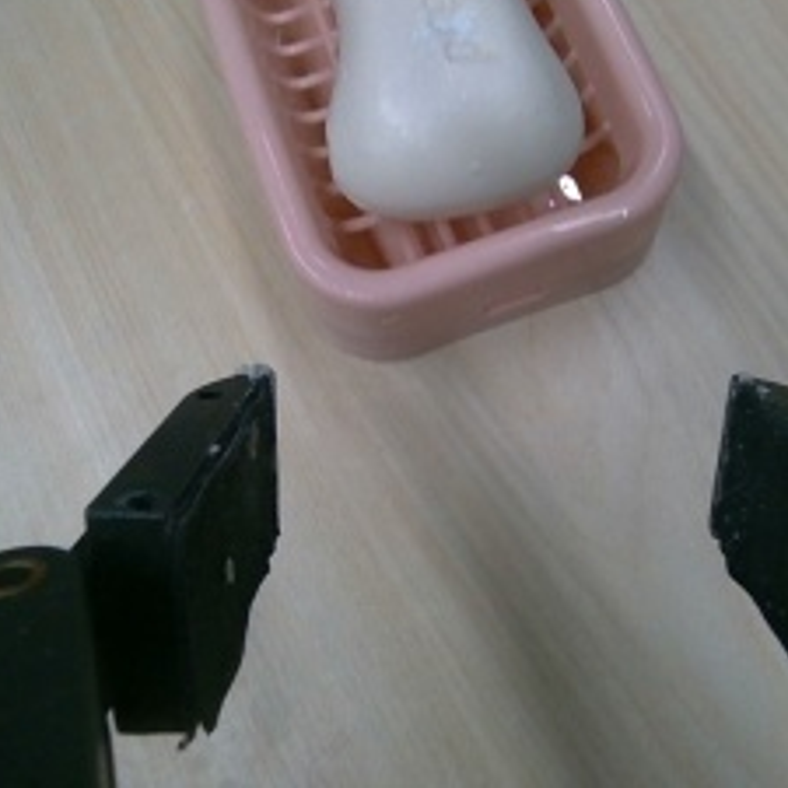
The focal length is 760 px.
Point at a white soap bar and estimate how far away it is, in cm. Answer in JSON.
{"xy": [457, 113], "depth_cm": 14.1}
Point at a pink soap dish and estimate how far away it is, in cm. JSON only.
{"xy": [415, 285], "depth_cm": 14.7}
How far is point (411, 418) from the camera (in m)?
0.17
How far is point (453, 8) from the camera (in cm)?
14.3
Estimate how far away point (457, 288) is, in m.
0.15
